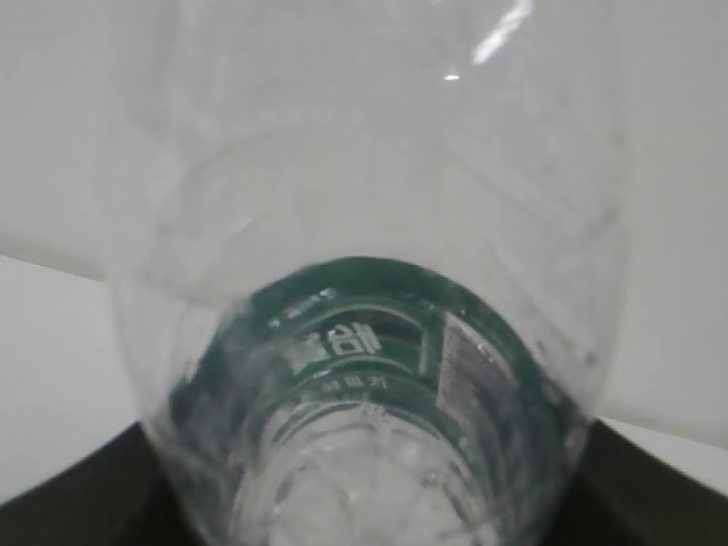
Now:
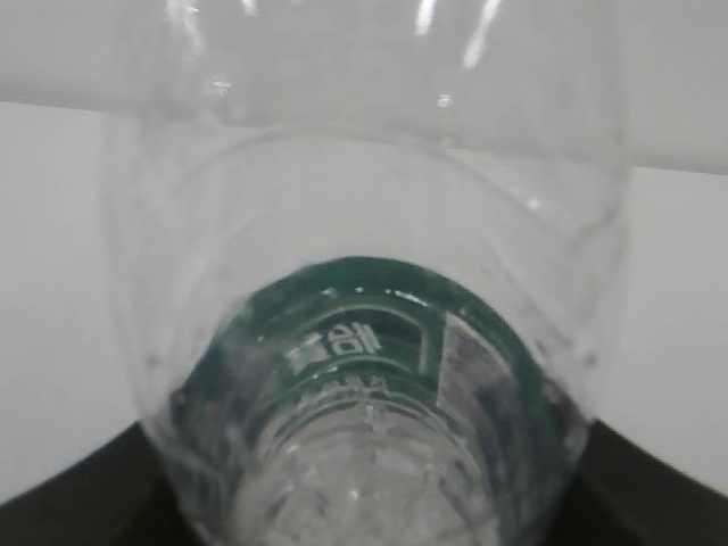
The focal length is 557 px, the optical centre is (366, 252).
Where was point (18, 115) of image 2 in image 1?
[30, 287]
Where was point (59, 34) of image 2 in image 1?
[85, 221]
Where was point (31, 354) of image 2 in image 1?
out of view
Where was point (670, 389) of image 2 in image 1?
out of view
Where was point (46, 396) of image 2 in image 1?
out of view
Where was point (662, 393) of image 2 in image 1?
out of view
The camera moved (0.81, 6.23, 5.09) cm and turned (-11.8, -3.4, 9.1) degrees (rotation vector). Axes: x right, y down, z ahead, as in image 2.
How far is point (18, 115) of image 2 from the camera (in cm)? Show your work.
In image 1: (30, 287)
Lens distortion: small
Corrected for the turn = (30, 287) rotated by (11.8, 3.4, -9.1) degrees = (74, 222)
Disparity in y = 222 - 115 = 107 px
Pixels from centre = 222 - 252 = -30 px
Depth = (focal length * move down - pixels from centre * move ahead) / disparity = (557 * 6.23 - (-30) * 5.09) / 107 = (3470.11 - (-152.7)) / 107 = 3622.81 / 107 = 33.9 cm
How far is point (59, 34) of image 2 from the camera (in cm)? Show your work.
In image 1: (85, 221)
Lens distortion: small
Corrected for the turn = (85, 221) rotated by (11.8, 3.4, -9.1) degrees = (109, 149)
Disparity in y = 149 - 34 = 115 px
Pixels from centre = 149 - 252 = -103 px
Depth = (focal length * move down - pixels from centre * move ahead) / disparity = (557 * 6.23 - (-103) * 5.09) / 115 = (3470.11 - (-524.27)) / 115 = 3994.38 / 115 = 34.7 cm
